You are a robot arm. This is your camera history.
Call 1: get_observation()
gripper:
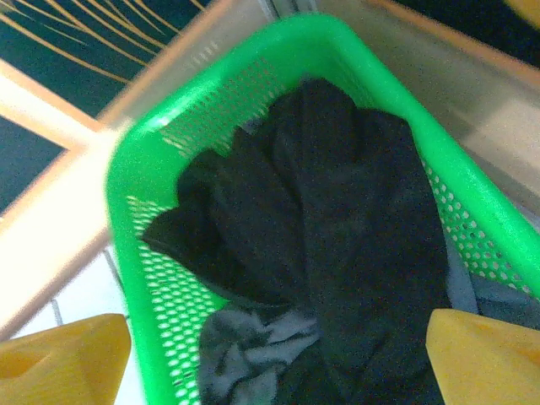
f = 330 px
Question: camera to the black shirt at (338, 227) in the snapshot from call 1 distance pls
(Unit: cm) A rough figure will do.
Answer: Measured from the camera, the black shirt at (338, 227) in the snapshot from call 1 is 22 cm away.

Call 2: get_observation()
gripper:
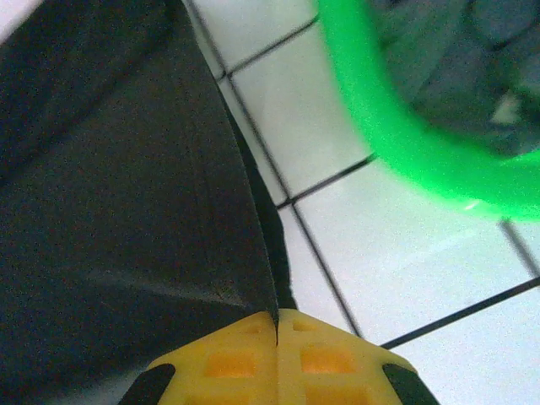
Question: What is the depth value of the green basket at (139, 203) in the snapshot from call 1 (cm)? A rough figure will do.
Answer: The camera's distance to the green basket at (139, 203) in the snapshot from call 1 comes out to 32 cm.

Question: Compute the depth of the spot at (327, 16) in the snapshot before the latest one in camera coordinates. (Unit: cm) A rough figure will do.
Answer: In camera coordinates, the spot at (327, 16) in the snapshot before the latest one has a depth of 28 cm.

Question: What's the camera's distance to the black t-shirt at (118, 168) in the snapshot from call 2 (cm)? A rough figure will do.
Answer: The black t-shirt at (118, 168) in the snapshot from call 2 has a depth from the camera of 23 cm.

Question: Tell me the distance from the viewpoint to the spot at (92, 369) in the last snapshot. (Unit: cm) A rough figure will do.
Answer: Seen from the camera, the spot at (92, 369) in the last snapshot lies at a depth of 22 cm.

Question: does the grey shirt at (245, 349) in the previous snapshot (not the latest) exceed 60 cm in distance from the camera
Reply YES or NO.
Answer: NO

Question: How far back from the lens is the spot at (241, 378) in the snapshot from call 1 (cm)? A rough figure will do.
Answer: The spot at (241, 378) in the snapshot from call 1 sits 26 cm from the camera.

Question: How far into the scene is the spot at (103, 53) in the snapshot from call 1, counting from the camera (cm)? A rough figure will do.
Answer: Looking through the camera, the spot at (103, 53) in the snapshot from call 1 is about 30 cm away.

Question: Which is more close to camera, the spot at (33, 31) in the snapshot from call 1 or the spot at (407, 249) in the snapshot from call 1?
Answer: The spot at (33, 31) in the snapshot from call 1 and the spot at (407, 249) in the snapshot from call 1 differ in depth, and the closer of them is the spot at (407, 249) in the snapshot from call 1.

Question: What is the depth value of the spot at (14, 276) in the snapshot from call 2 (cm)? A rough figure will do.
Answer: The spot at (14, 276) in the snapshot from call 2 sits 25 cm from the camera.

